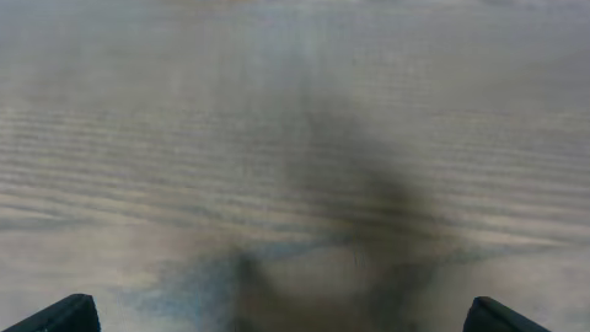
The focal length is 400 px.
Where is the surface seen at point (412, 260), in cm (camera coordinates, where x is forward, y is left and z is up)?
(20.1, -5.9, -4.7)

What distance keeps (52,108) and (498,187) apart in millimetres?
269

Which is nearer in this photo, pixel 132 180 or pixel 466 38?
pixel 132 180

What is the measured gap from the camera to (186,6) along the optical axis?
0.289 meters

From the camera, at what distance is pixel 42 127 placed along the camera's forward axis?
237 millimetres

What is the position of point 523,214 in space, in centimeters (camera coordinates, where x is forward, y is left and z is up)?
(21.4, -12.0, -2.6)

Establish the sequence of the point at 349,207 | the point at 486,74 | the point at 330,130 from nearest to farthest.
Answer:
the point at 349,207 → the point at 330,130 → the point at 486,74

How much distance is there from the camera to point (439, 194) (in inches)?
8.63

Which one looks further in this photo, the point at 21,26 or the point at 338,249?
the point at 21,26

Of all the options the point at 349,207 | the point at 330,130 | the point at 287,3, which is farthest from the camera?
the point at 287,3

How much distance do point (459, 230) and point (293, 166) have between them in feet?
0.308

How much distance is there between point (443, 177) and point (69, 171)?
212 millimetres

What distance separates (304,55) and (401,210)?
0.398 feet

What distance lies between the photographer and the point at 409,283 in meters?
0.196

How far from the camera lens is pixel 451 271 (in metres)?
0.199

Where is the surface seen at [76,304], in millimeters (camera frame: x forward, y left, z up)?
(84, 48, -30)

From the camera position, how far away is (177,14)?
0.285 metres

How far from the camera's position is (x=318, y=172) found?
22.5cm

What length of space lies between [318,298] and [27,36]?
0.267 meters

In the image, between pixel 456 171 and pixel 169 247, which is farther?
pixel 456 171

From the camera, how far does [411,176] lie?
0.736 ft

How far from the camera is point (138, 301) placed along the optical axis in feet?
0.619

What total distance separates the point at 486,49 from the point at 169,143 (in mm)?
215
